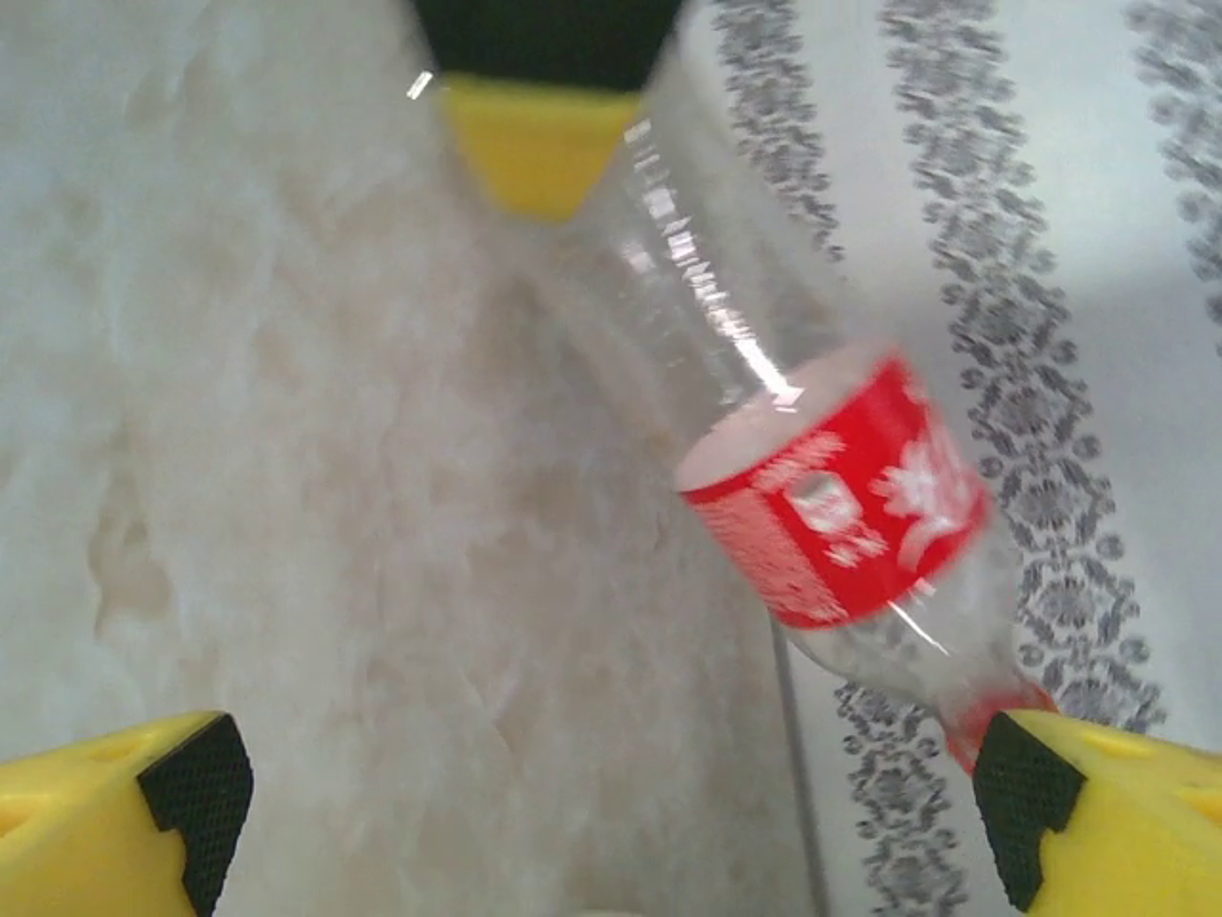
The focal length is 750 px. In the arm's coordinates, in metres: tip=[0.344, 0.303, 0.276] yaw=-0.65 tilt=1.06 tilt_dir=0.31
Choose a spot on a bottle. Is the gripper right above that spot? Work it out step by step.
Bottle: pixel (839, 497)
Spot straight below the gripper: (92, 741)
Gap right in the image ≈ 0.077 m
Gap up in the image ≈ 0.051 m
Image right, in the arm's axes = (cos(yaw), sin(yaw)) = (cos(-0.65), sin(-0.65)) = (0.796, -0.605)
Image up, in the arm's axes = (-sin(yaw), cos(yaw)) = (0.605, 0.796)
Move = gap right * image right + gap up * image up = 0.077 * (0.796, -0.605) + 0.051 * (0.605, 0.796) = (0.092, -0.006) m
Target = tip + move = (0.344, 0.303) + (0.092, -0.006) = (0.436, 0.297) m
Length of the move = sqrt(0.092^2 + (-0.006)^2) = 0.092 m
Lined up (within 0.02 m)? 0.092 >= 0.02, so no
